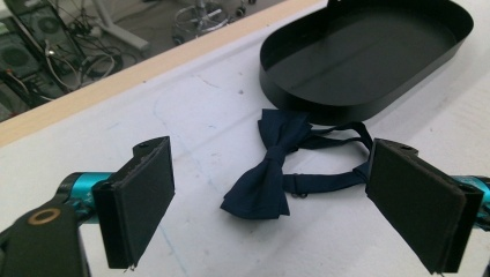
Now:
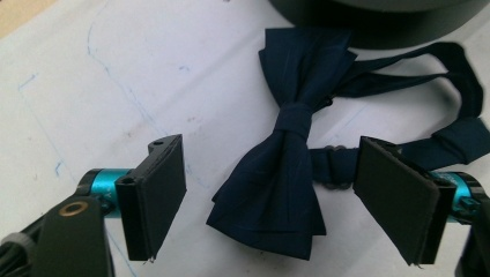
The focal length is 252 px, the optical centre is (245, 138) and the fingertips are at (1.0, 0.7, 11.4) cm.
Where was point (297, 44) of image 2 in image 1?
[279, 117]
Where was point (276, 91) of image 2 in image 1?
[266, 140]
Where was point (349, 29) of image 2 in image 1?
[308, 112]
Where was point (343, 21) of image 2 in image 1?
[304, 107]
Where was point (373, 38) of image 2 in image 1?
[321, 118]
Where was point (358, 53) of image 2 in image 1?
[313, 125]
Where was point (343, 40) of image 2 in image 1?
[304, 117]
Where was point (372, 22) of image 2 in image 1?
[318, 109]
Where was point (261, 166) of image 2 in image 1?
[254, 178]
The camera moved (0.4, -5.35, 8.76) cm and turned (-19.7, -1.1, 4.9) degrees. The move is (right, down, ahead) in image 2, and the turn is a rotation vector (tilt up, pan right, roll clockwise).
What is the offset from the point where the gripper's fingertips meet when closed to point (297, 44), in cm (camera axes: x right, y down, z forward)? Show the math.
Match in image 1: (279, 117)
Lens distortion: small
Without the rotation = (279, 117) rotated by (19.7, 1.1, -4.9) degrees = (281, 20)
Disparity in y = 20 - 44 = -24 px
Pixels from centre = 20 - 138 = -118 px
Depth = (focal length × move down - pixels from centre × move ahead) / disparity = (252 × (-5.35) - (-118) × 8.76) / (-24) = (-1348.2 - (-1033.68)) / (-24) = -314.52 / (-24) = 13.1 cm
Right of the camera = (x - centre x) × depth / focal length = (297 - 245) × 13.1 / 252 = 2.7 cm
Down from the camera = (y - centre y) × depth / focal length = (44 - 138) × 13.1 / 252 = -4.9 cm
Offset = (right, down, depth) - fingertips = (2.7, -4.9, 13.1) - (1.0, 0.7, 11.4) = (1.7, -5.6, 1.7) cm
Would the fingertips close on that exact spot? no
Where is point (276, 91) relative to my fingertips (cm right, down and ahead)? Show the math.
Match in image 1: (266, 140)
Lens distortion: small
Without the rotation = (266, 140) rotated by (19.7, 1.1, -4.9) degrees = (269, 48)
Disparity in y = 48 - 91 = -43 px
Pixels from centre = 48 - 138 = -90 px
Depth = (focal length × move down - pixels from centre × move ahead) / disparity = (252 × (-5.35) - (-90) × 8.76) / (-43) = (-1348.2 - (-788.4)) / (-43) = -559.8 / (-43) = 13.0 cm
Right of the camera = (x - centre x) × depth / focal length = (276 - 245) × 13.0 / 252 = 1.6 cm
Down from the camera = (y - centre y) × depth / focal length = (91 - 138) × 13.0 / 252 = -2.4 cm
Offset = (right, down, depth) - fingertips = (1.6, -2.4, 13.0) - (1.0, 0.7, 11.4) = (0.6, -3.1, 1.6) cm
Would the fingertips close on that exact spot? no
